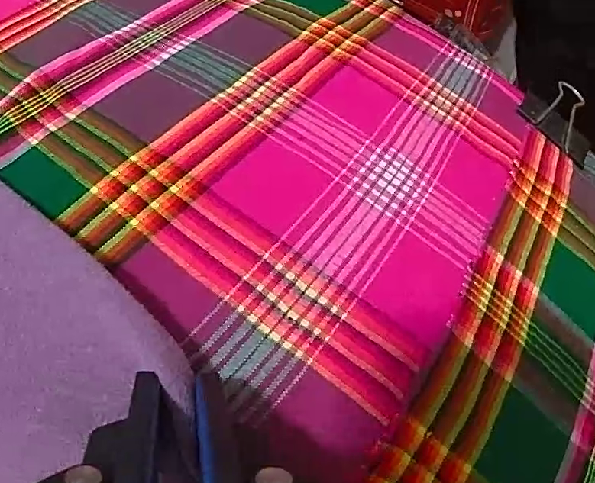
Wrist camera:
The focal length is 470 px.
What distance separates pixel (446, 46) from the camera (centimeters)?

26.1

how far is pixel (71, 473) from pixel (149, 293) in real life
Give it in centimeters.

7.4

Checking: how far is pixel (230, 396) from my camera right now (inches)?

5.0

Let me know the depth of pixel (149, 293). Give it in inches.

5.5

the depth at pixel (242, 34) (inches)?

8.9

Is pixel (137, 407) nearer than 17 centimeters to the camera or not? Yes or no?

yes

